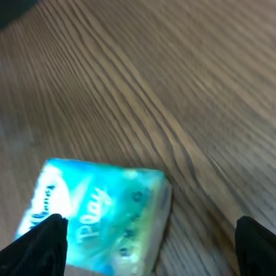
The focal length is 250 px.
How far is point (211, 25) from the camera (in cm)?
18.7
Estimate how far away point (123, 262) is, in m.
0.108
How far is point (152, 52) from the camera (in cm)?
19.2
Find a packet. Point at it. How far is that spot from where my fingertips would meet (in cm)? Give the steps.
Where the fingertips would meet: pixel (156, 228), depth ≈ 9.5 cm
Packet: pixel (98, 215), depth ≈ 12.2 cm
Forward = object depth − fingertip depth = 12.2 − 9.5 = 2.7 cm
Right of the fingertips ≈ -2.9 cm
Down from the fingertips ≈ 0.4 cm
Total distance = √(forward² + right² + down²) = √(2.7² + (-2.9)² + 0.4²) = 4.0 cm
